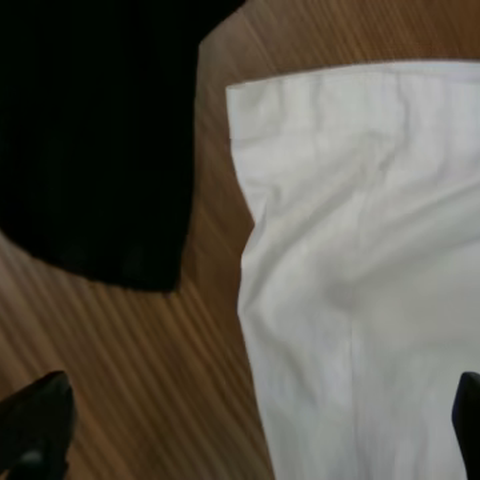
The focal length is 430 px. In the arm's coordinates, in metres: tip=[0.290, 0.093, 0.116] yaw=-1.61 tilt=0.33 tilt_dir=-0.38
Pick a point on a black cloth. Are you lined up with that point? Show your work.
Black cloth: at (80, 134)
Going straight down, the gripper lands at: (236, 269)
Offset right in the picture ≈ -0.067 m
Offset up in the picture ≈ 0.064 m
Picture right, in the arm's axes = (cos(yaw), sin(yaw)) = (cos(-1.61), sin(-1.61)) = (-0.039, -0.999)
Picture up, in the arm's axes = (-sin(yaw), cos(yaw)) = (0.999, -0.039)
Move = offset right × picture right + offset up × picture up = -0.067 × (-0.039, -0.999) + 0.064 × (0.999, -0.039) = (0.067, 0.064) m
New position = tip + move = (0.290, 0.093) + (0.067, 0.064) = (0.357, 0.157) m
Length of the move = √(0.067² + 0.064²) = 0.093 m
Lined up (within 0.02 m)? 0.093 ≥ 0.02, so no
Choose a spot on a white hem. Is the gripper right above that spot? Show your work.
White hem: at (403, 83)
Going straight down, the gripper lands at: (236, 269)
Offset right in the picture ≈ 0.084 m
Offset up in the picture ≈ 0.095 m
Picture right, in the arm's axes = (cos(yaw), sin(yaw)) = (cos(-1.61), sin(-1.61)) = (-0.039, -0.999)
Picture up, in the arm's axes = (-sin(yaw), cos(yaw)) = (0.999, -0.039)
Move = offset right × picture right + offset up × picture up = 0.084 × (-0.039, -0.999) + 0.095 × (0.999, -0.039) = (0.092, -0.088) m
New position = tip + move = (0.290, 0.093) + (0.092, -0.088) = (0.382, 0.005) m
Length of the move = √(0.092² + (-0.088)²) = 0.127 m
Lined up (within 0.02 m)? 0.127 ≥ 0.02, so no
